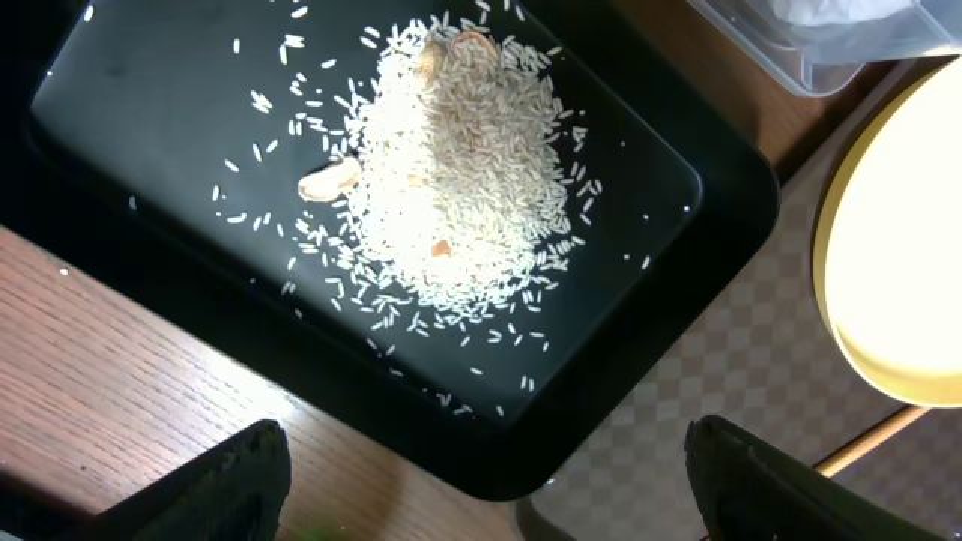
Determine the left-right offset of the black tray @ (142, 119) from the fingertips.
[A] left: 14 cm
[B] right: 14 cm
[A]
Along the direction of approach, how far does the yellow plate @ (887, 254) lie ahead of the tips?
[A] 7 cm
[B] 16 cm
[C] 10 cm
[D] 23 cm
[B]
teleop check: sideways distance from claw to the yellow plate?
[A] right: 21 cm
[B] left: 21 cm
[A]
